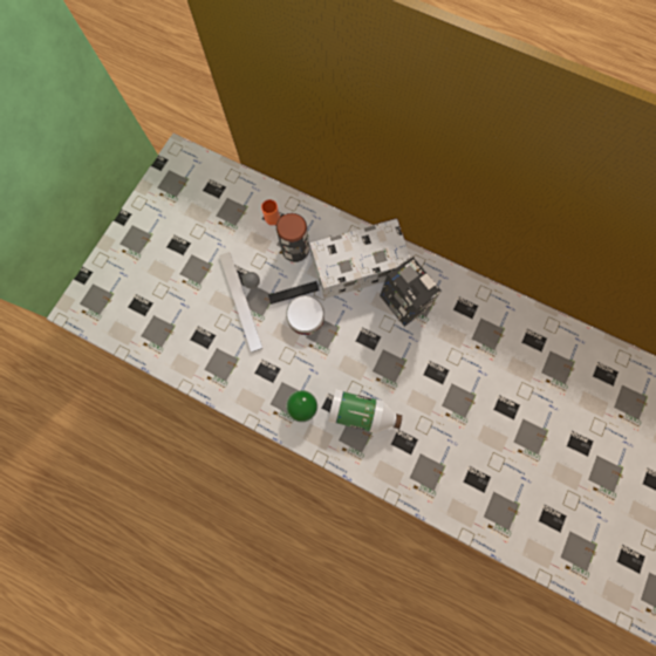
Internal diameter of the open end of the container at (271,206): 3 centimetres
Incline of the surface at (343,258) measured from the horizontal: 0 deg
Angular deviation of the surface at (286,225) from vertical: 90 deg
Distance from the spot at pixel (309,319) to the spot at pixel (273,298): 10 centimetres
